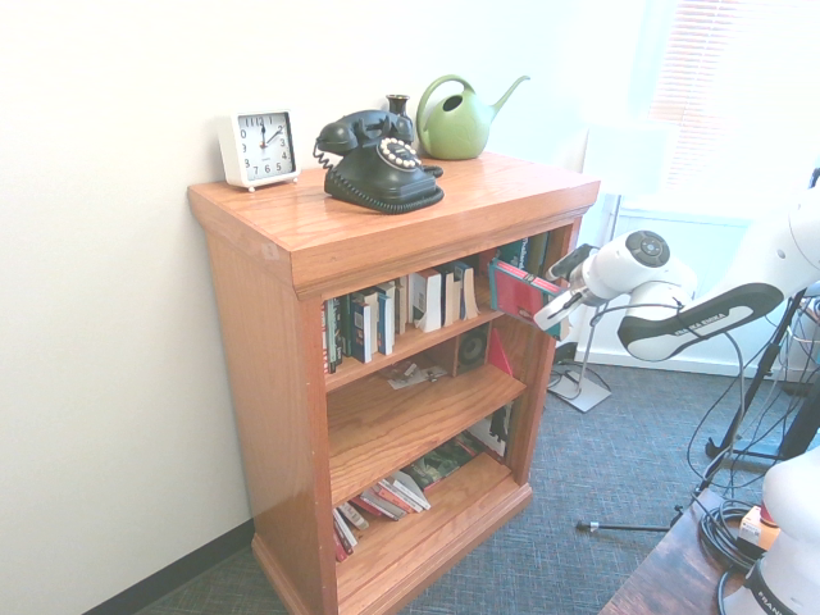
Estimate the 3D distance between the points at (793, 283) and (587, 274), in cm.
30.0
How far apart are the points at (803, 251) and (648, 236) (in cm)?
21.2
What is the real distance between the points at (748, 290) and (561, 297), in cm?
31.3
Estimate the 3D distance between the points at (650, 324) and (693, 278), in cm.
12.2
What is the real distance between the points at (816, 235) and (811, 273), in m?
0.06
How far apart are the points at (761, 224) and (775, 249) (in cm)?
4.4
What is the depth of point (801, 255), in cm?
63.0
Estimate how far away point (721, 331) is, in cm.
74.5
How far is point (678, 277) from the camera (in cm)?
82.3
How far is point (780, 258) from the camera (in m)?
0.65
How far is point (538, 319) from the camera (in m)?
0.97
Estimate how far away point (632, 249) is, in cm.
79.5
